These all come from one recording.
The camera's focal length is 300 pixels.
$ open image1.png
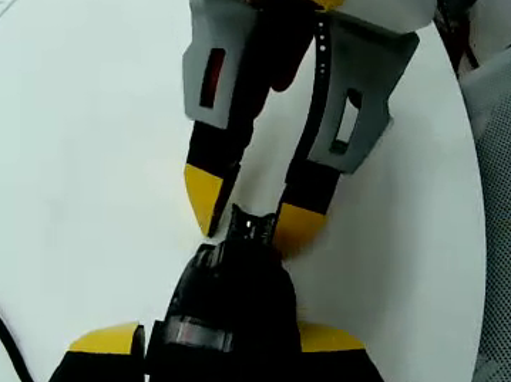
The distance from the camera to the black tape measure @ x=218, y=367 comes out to 7.6cm.
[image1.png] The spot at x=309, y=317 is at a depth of 16.5cm.
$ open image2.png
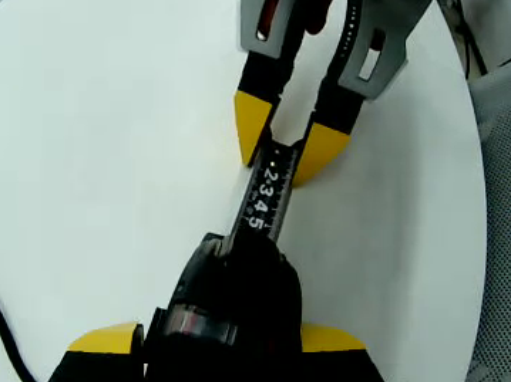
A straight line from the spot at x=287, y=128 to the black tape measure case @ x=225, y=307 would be 14.5cm long.
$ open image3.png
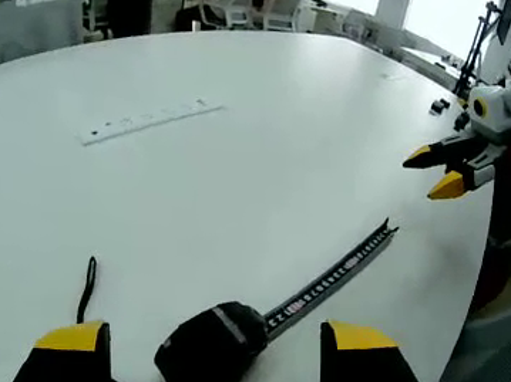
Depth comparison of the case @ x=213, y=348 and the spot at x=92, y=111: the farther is the spot at x=92, y=111.
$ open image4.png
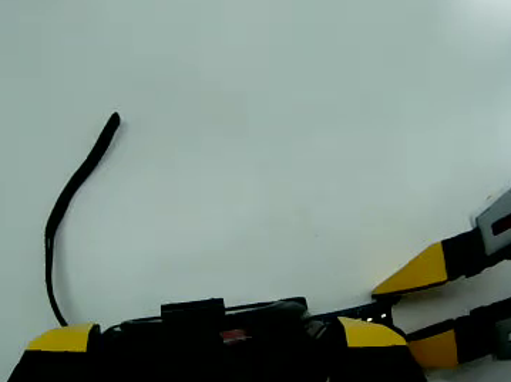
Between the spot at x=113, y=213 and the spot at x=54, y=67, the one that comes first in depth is the spot at x=113, y=213.
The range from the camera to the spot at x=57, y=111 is 19.2cm.
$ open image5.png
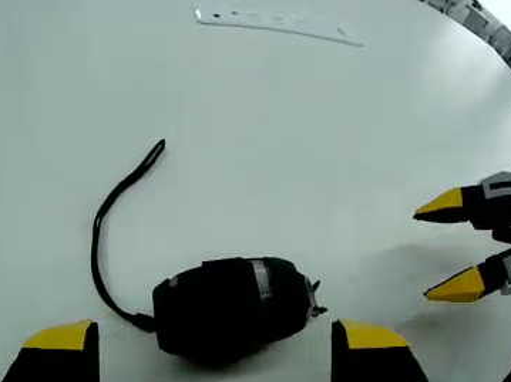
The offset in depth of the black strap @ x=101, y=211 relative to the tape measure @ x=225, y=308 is 7.4cm.
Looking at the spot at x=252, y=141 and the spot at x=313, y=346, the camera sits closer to the spot at x=313, y=346.
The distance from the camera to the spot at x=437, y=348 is 23.2cm.
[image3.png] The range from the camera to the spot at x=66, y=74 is 60.6cm.
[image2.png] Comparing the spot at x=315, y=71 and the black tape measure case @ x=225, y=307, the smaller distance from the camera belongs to the black tape measure case @ x=225, y=307.
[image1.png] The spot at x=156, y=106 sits 20.6cm from the camera.
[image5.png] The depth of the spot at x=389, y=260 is 26.5cm.
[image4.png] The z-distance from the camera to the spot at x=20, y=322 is 13.5cm.
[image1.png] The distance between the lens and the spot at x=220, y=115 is 12.9cm.
